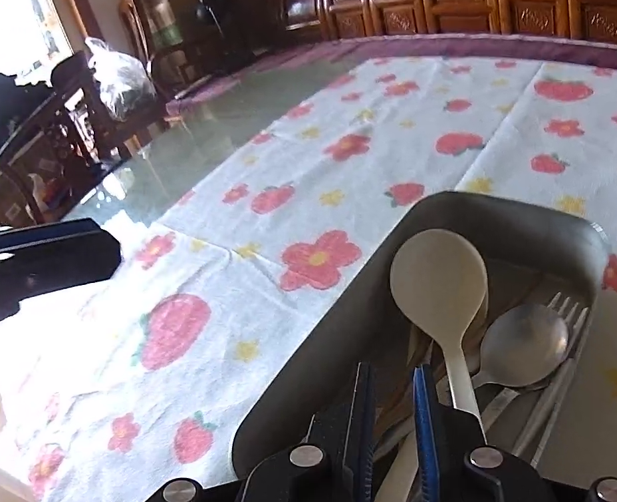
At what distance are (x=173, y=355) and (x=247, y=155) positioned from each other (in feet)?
1.037

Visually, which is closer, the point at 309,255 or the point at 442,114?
the point at 309,255

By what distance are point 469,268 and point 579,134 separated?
256 millimetres

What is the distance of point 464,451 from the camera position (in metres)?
0.077

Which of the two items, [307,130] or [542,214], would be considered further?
[307,130]

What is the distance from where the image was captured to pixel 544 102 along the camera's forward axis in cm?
40.6

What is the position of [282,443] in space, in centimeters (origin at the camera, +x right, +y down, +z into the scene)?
(-1.6, 9.5, 18.9)

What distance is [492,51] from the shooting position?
0.909 m

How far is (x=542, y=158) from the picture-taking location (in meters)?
0.328

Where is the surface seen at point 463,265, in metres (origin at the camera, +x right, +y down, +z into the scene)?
(0.086, 0.008, 0.218)

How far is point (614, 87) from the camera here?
393 mm

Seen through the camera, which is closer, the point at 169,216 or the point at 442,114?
the point at 442,114

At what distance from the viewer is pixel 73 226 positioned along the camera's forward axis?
0.526 ft

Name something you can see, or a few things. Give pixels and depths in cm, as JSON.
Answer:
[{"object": "grey metal tray", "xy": [321, 334], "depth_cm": 20.3}, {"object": "fork", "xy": [568, 304], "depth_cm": 19.4}, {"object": "metal spoon", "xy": [524, 337], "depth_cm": 18.5}, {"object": "cream plastic spoon", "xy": [439, 279], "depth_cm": 22.0}]

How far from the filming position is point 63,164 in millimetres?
1053

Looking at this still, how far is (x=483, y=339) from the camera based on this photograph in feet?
0.676

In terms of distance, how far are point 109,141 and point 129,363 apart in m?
1.281

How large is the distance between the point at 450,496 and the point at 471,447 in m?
0.016
